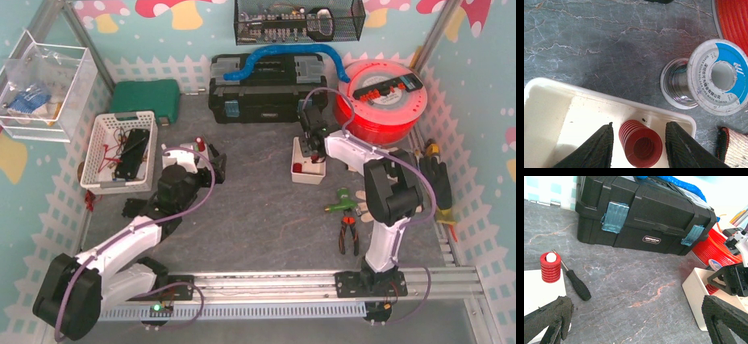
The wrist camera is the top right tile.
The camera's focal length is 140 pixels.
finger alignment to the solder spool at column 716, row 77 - right 66 millimeters and up 27 millimeters
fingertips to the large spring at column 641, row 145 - right 4 millimeters, down 20 millimeters and forward 4 millimeters
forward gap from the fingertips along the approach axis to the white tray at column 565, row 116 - 35 millimeters
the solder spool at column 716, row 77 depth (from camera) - 112 millimeters
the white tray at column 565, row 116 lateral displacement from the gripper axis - left 71 millimeters
